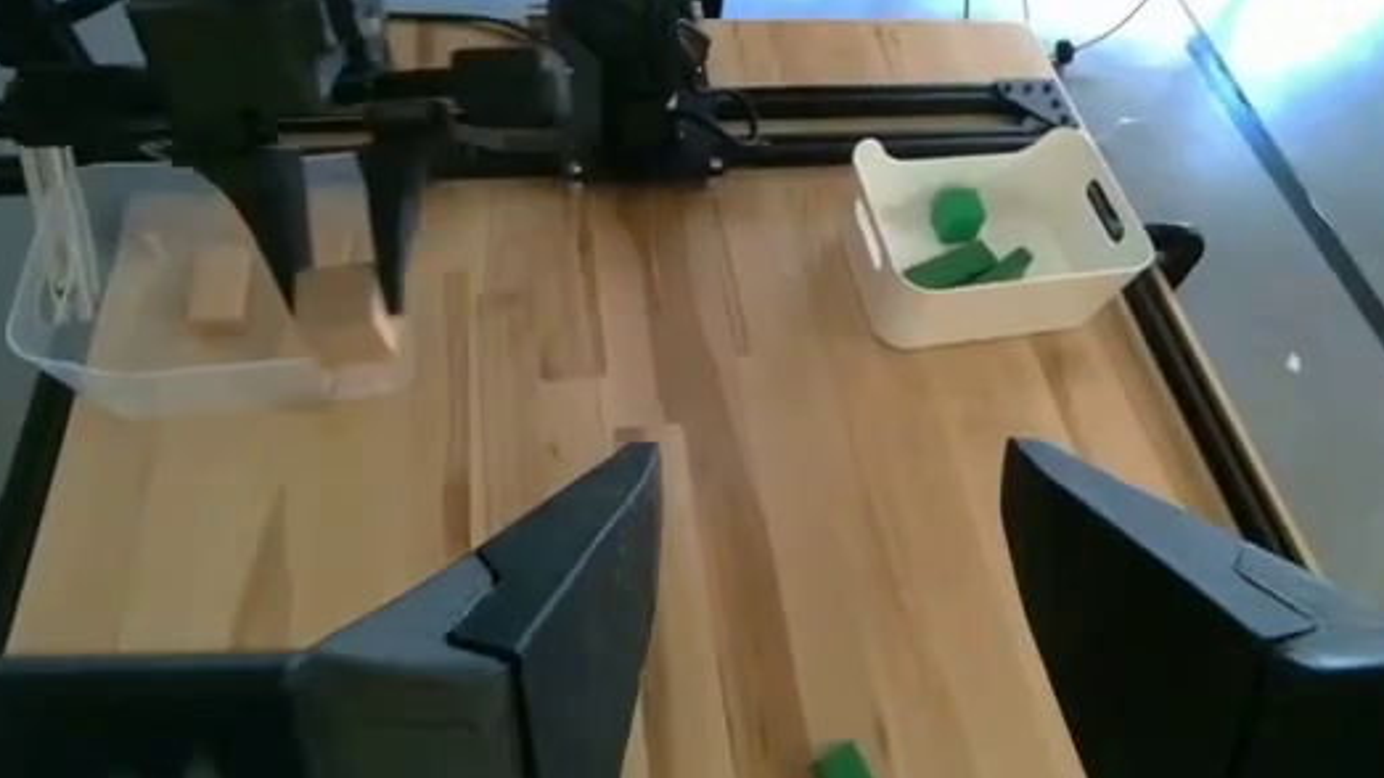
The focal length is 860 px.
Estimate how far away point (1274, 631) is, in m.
0.061
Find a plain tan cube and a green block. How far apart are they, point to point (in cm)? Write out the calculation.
Plain tan cube: at (347, 326), depth ≈ 33.9 cm
Green block: at (840, 766), depth ≈ 45.2 cm
Gap across the image ≈ 31.1 cm
Depth gap = 45.2 - 33.9 = 11.3 cm
Total distance = sqrt(gap across the image^2 + depth gap^2) = sqrt(31.1^2 + 11.3^2) = 33.1 cm
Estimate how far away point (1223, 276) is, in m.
1.951
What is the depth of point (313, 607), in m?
0.467
